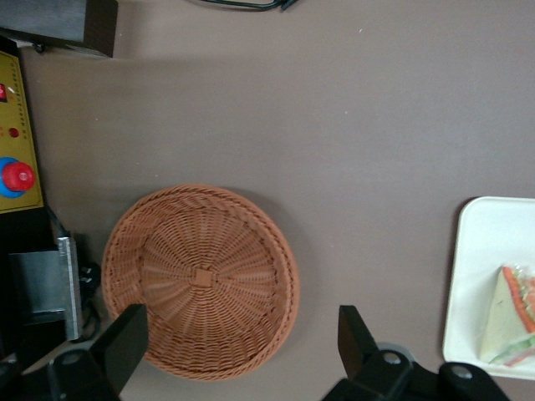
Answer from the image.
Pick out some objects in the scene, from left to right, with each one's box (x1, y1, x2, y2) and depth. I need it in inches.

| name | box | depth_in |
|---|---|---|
| yellow control box | [0, 51, 43, 214] | 17.9 |
| black box | [0, 0, 118, 57] | 16.5 |
| brown wicker basket | [103, 185, 299, 380] | 19.6 |
| white rectangular tray | [443, 197, 535, 380] | 18.1 |
| wrapped sandwich | [480, 266, 535, 366] | 16.4 |

